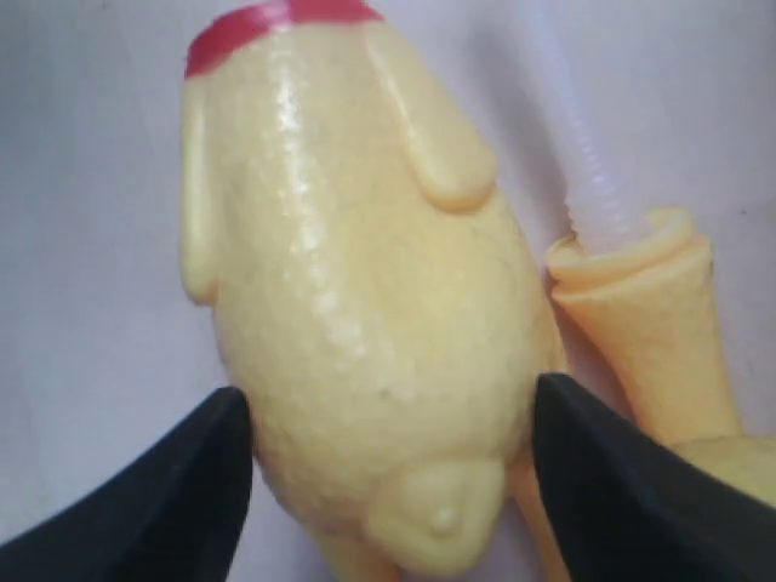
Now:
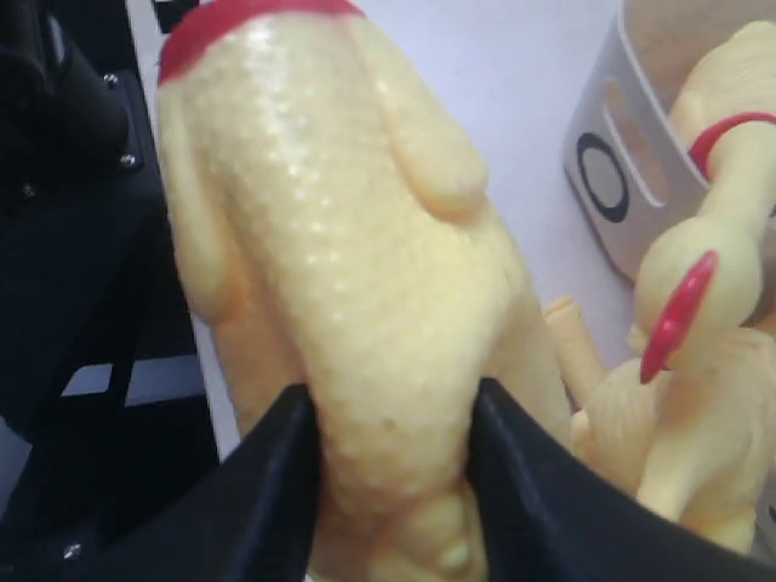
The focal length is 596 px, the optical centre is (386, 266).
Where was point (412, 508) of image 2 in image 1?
moved
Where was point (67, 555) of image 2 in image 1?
out of view
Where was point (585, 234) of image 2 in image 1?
[754, 39]
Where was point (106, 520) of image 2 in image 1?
out of view
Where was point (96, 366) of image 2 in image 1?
out of view
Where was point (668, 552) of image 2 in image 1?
on the gripper
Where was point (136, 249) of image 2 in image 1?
out of view
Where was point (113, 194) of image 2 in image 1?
out of view
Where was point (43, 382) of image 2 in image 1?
out of view
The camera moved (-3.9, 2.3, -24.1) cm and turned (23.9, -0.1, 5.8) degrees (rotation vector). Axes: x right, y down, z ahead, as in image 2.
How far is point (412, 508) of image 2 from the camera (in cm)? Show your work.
Same point in image 1: it moved, so can't triangulate
Estimated depth ≈ 10.3 cm
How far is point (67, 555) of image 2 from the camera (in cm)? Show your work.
Same point in image 1: out of view, so can't triangulate
Estimated depth ≈ 34.3 cm
